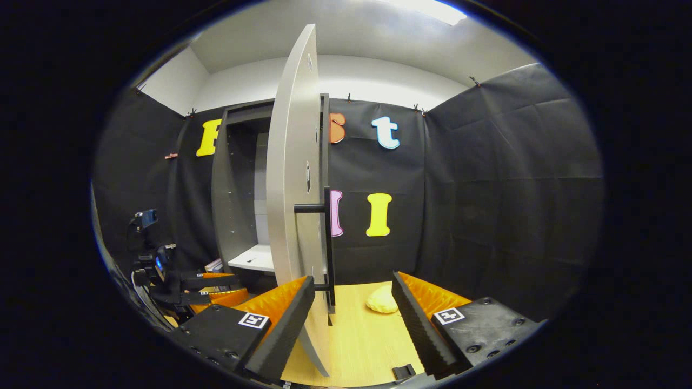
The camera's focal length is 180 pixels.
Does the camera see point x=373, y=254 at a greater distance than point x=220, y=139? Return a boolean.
True
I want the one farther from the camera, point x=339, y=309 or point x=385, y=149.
Point x=385, y=149
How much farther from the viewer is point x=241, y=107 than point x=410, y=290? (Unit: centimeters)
Approx. 35.2 cm
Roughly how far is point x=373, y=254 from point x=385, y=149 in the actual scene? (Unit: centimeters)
Approx. 77.6 cm
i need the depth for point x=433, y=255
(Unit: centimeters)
Approx. 97.2 cm
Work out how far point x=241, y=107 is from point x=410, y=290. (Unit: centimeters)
Approx. 71.4 cm
